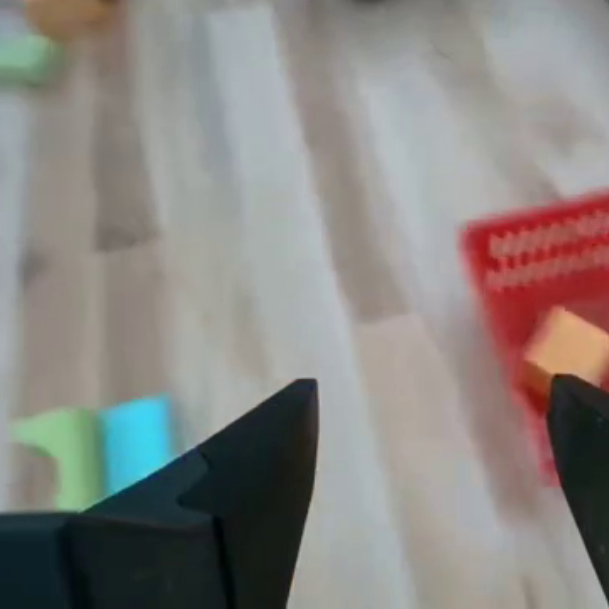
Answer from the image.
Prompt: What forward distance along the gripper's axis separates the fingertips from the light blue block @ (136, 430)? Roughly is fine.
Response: The light blue block @ (136, 430) is 0.12 m ahead.

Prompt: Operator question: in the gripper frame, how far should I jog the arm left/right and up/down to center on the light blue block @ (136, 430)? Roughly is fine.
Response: Aligning the claw with the light blue block @ (136, 430) in the gripper frame takes 0.12 m to the left and 0.08 m down.

